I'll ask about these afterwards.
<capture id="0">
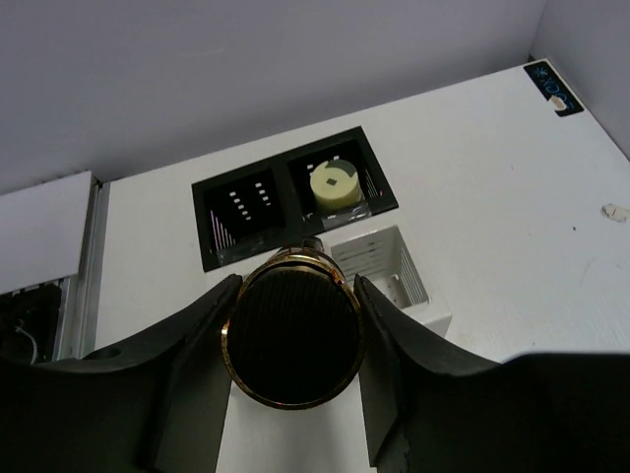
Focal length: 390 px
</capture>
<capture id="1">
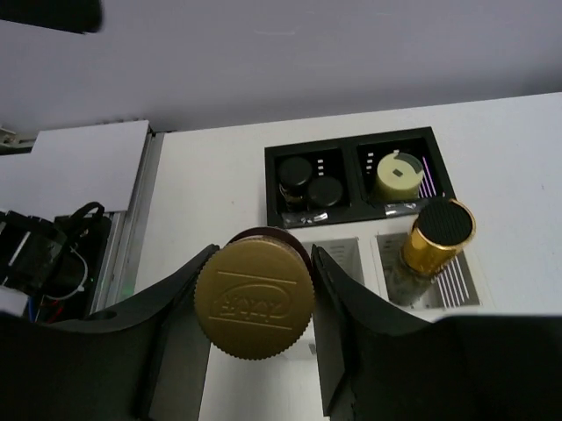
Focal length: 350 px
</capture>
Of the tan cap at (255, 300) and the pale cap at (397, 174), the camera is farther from the pale cap.
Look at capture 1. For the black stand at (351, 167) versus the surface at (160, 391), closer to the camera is the surface at (160, 391).
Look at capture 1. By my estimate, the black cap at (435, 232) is 25 cm from the camera.
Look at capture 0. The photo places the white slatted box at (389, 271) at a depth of 41 cm.
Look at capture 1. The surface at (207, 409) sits 39 cm from the camera.
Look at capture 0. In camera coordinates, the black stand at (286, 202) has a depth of 37 cm.
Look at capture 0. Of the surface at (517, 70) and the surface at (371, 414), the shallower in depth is the surface at (371, 414).
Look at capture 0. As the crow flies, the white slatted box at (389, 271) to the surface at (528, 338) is 16 cm.
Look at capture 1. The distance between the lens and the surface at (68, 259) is 45 cm.
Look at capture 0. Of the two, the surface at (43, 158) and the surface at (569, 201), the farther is the surface at (43, 158).
